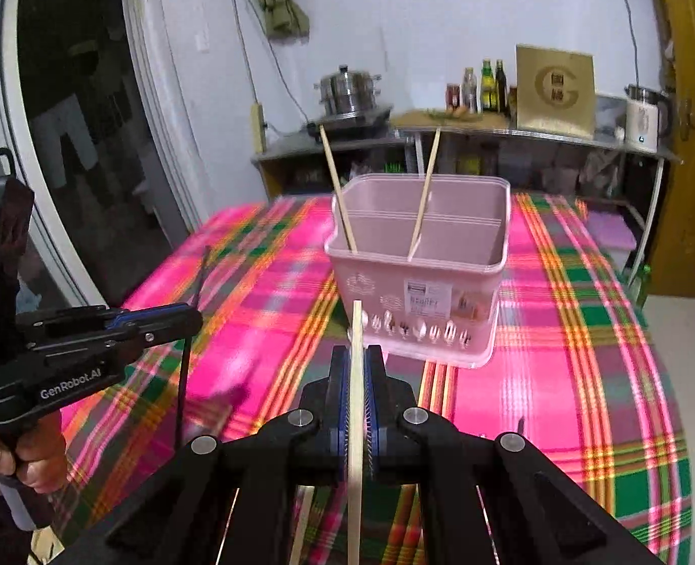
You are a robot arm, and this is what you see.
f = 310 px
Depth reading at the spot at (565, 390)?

21.1 cm.

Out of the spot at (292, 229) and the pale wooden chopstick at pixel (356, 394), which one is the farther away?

The spot at (292, 229).

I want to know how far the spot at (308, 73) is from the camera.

139.6 cm.

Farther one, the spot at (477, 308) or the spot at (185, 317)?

The spot at (477, 308).

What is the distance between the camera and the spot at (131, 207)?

261.2 cm.

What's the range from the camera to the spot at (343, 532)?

16.8 cm.

